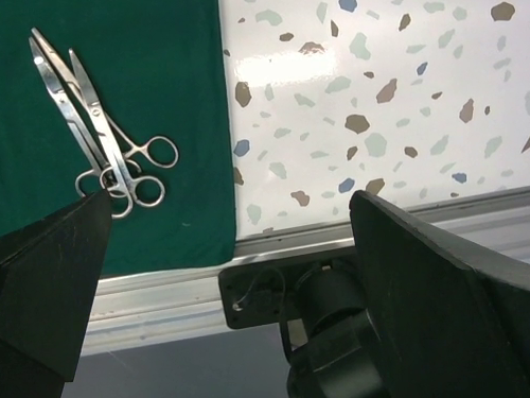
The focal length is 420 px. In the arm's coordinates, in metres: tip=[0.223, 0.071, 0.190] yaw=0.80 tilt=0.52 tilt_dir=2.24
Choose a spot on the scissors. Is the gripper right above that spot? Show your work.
Scissors: pixel (46, 46)
Where the gripper would land: (215, 90)
Error right in the image ≈ -0.120 m
Error up in the image ≈ 0.034 m
Image right, in the arm's axes = (cos(yaw), sin(yaw)) = (cos(0.80), sin(0.80)) = (0.697, 0.717)
Image up, in the arm's axes = (-sin(yaw), cos(yaw)) = (-0.717, 0.697)
Move = error right × image right + error up × image up = -0.120 × (0.697, 0.717) + 0.034 × (-0.717, 0.697) = (-0.108, -0.062) m
Goal = tip + move = (0.223, 0.071) + (-0.108, -0.062) = (0.115, 0.009) m
Distance to move = √((-0.108)² + (-0.062)²) = 0.125 m
Lined up (within 0.02 m)? 0.125 ≥ 0.02, so no
